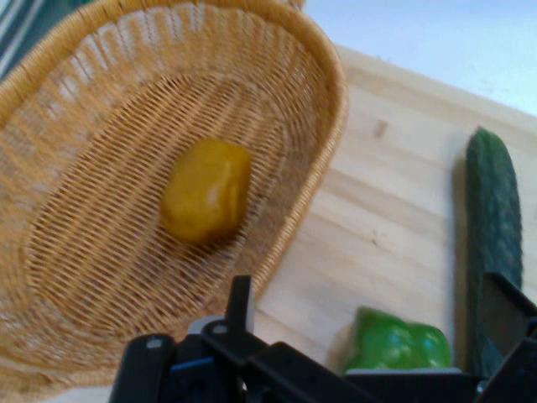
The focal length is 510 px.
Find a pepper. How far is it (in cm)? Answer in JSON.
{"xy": [394, 344], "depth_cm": 31.6}
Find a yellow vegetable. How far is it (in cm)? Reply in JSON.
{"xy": [206, 192], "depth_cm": 36.6}
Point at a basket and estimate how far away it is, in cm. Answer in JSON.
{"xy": [323, 159], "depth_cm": 35.5}
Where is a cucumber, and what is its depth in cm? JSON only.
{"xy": [492, 244], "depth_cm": 36.4}
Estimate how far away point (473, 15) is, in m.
0.548
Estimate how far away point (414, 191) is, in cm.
42.8
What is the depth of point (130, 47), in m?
0.481
